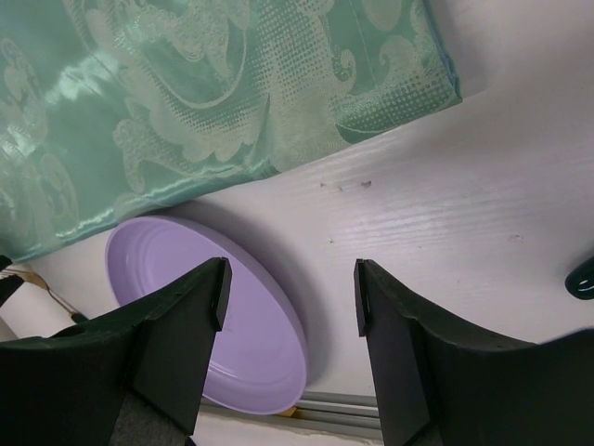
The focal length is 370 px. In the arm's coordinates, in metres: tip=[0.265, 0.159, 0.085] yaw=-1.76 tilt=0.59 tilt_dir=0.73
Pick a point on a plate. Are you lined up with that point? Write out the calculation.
Plate: at (256, 375)
Spot straight below the gripper: (356, 197)
Offset right in the image ≈ -0.080 m
Offset up in the image ≈ -0.199 m
Image right, in the arm's axes = (cos(yaw), sin(yaw)) = (cos(-1.76), sin(-1.76)) = (-0.188, -0.982)
Image up, in the arm's axes = (-sin(yaw), cos(yaw)) = (0.982, -0.188)
Move = offset right × image right + offset up × image up = -0.080 × (-0.188, -0.982) + (-0.199) × (0.982, -0.188) = (-0.180, 0.116) m
Goal = tip + move = (0.265, 0.159) + (-0.180, 0.116) = (0.085, 0.275) m
Distance to move = √((-0.180)² + 0.116²) = 0.214 m
Lined up (within 0.02 m)? 0.214 ≥ 0.02, so no
